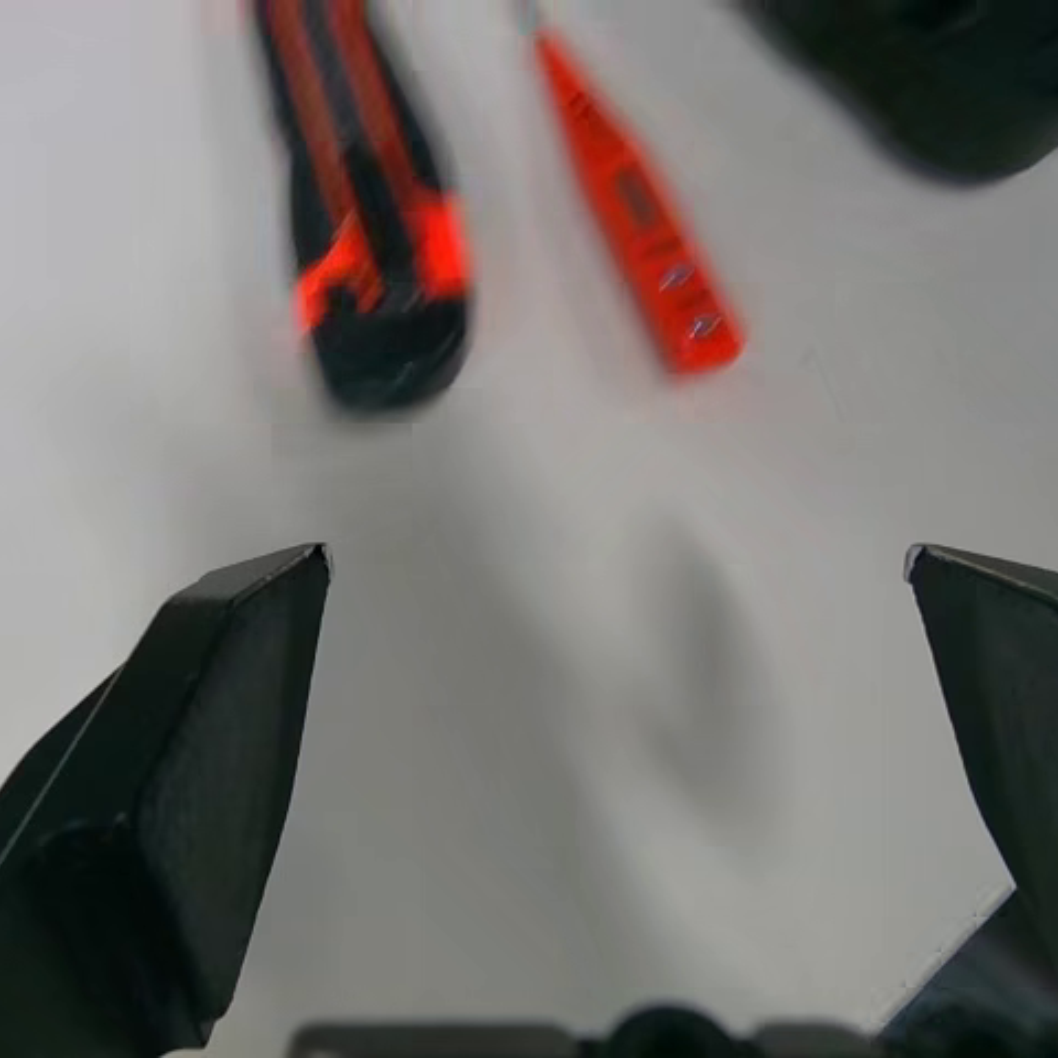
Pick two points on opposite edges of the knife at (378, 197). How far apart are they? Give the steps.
Physical span ≈ 3.3 cm
Endpoints: (292, 210), (445, 187)
Span in the image = √((445 - 292)² + (210 - 187)²) = 155 px
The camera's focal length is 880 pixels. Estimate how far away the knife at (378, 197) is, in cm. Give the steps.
Distance from the camera = focal length · physical span / span in the image = 880 · 3.3 / 155 = 18.7 cm
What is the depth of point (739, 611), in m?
0.178
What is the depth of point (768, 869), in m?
0.163
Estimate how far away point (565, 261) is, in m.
0.199
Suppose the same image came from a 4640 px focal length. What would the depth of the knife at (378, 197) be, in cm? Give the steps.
Distance from the camera = focal length · physical span / span in the image = 4640 · 3.3 / 155 = 98.8 cm
